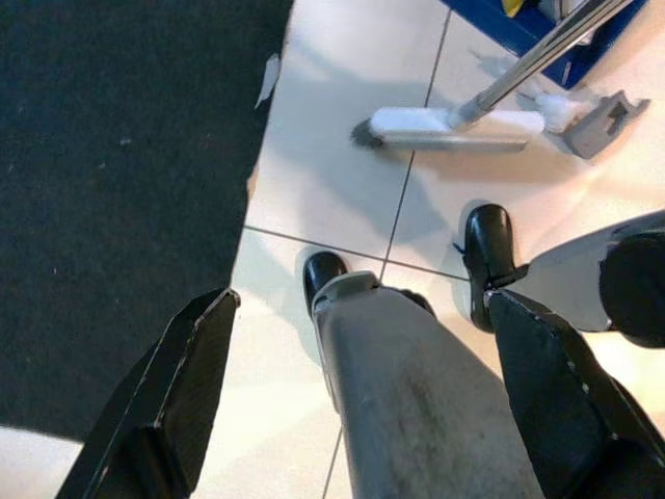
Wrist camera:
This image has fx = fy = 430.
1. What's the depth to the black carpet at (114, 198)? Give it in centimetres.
61.4 cm
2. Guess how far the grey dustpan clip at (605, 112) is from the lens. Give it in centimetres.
61.8 cm
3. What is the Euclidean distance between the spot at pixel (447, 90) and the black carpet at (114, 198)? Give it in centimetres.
51.5 cm
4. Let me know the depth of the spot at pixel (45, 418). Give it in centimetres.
62.9 cm
